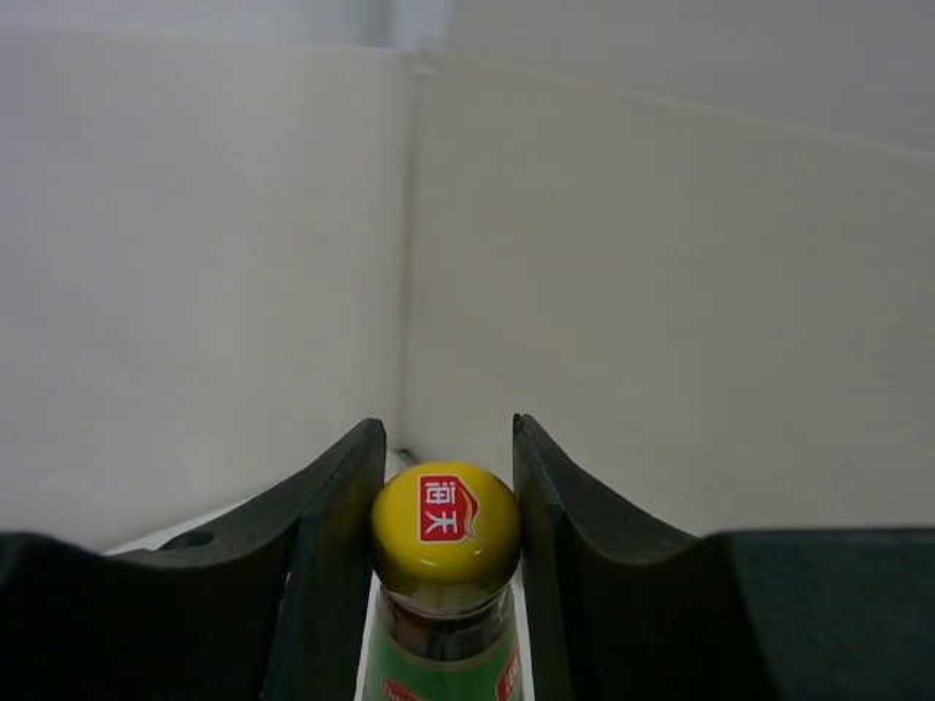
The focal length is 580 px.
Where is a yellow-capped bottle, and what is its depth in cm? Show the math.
Location: (446, 519)
Edge pixels: (382, 581), (509, 581)
Apparent size = 509 - 382 = 127 px
Physical size ~ 2.6 cm
Depth = focal length * physical size / apparent size = 580 * 2.6 / 127 = 11.9 cm
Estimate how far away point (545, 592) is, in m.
0.083
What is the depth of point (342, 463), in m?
0.108
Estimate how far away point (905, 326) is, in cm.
36.6
